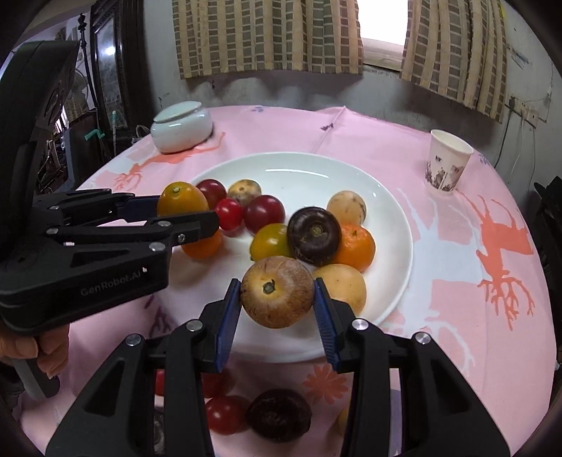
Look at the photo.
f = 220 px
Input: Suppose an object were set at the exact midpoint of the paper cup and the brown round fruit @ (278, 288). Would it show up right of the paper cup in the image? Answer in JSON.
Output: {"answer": "no"}
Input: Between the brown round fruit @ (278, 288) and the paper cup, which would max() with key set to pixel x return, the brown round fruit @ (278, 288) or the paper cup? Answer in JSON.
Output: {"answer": "the paper cup"}
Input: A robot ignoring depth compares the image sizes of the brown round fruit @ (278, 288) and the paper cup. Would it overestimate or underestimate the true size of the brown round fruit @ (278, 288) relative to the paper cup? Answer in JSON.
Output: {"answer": "overestimate"}
